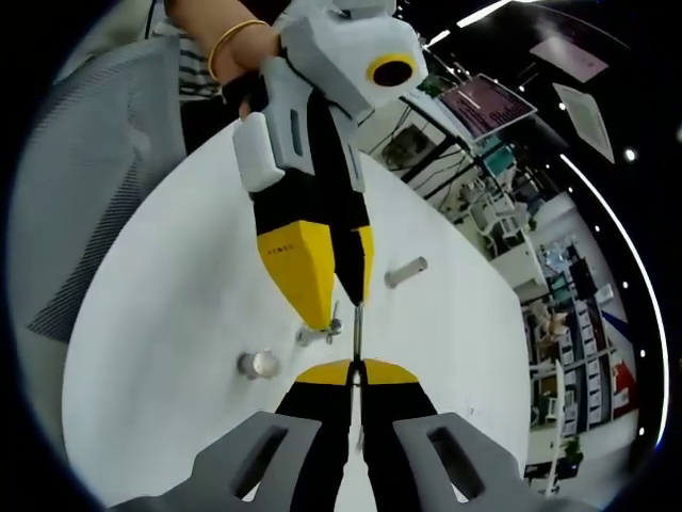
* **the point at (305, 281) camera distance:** 3.5 in
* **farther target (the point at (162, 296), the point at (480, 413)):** The point at (480, 413)
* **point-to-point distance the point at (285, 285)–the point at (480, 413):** 19.4 in
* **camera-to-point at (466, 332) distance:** 16.3 in
